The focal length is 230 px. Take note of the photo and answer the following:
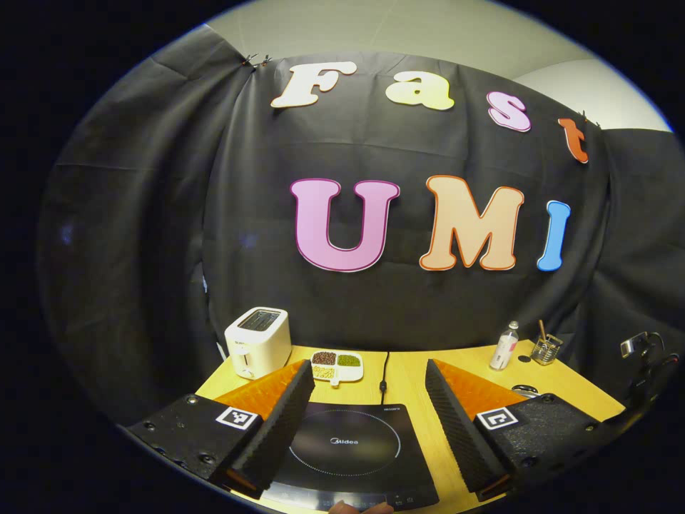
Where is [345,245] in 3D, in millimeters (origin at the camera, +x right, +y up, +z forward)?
(9, 38, 646)

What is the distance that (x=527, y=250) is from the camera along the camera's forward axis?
570mm

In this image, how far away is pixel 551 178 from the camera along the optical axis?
0.498 meters

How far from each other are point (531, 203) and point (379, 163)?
52.1cm

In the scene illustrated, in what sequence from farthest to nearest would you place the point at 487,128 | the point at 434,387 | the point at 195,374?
the point at 195,374 > the point at 487,128 > the point at 434,387

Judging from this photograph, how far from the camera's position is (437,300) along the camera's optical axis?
64.2 cm

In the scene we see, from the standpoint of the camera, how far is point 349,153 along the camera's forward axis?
59.2cm

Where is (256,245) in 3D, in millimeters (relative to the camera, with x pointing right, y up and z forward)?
(-268, 42, 674)

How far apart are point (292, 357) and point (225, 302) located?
1.072 feet

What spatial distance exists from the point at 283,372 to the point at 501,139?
0.840 meters

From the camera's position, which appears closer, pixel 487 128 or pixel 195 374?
pixel 487 128

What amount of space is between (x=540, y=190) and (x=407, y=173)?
479 millimetres

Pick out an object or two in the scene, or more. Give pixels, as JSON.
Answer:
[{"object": "cooktop", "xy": [349, 449]}]

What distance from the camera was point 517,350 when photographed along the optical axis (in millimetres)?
584

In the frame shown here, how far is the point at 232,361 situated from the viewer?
46.8cm

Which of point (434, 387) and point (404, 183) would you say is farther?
point (404, 183)

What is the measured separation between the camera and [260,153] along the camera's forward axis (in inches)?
24.52

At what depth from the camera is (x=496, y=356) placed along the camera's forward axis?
51.2 centimetres
